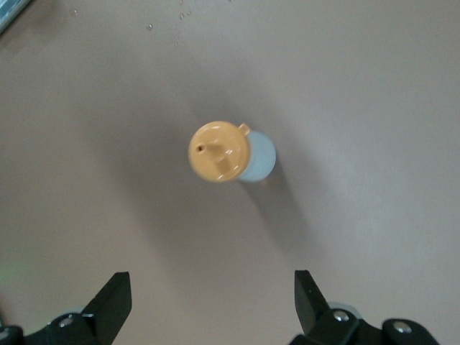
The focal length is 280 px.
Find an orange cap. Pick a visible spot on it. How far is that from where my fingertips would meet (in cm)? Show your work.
Where the fingertips would meet: pixel (213, 274), depth ≈ 16.4 cm
Orange cap: pixel (219, 149), depth ≈ 23.2 cm
Forward = object depth − fingertip depth = 23.2 − 16.4 = 6.8 cm
Right of the fingertips ≈ 0.1 cm
Down from the fingertips ≈ -8.0 cm
Total distance = √(forward² + right² + down²) = √(6.8² + 0.1² + (-8.0)²) = 10.5 cm
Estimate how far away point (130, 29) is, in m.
0.438
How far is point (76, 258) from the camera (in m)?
0.478
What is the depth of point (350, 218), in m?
0.362
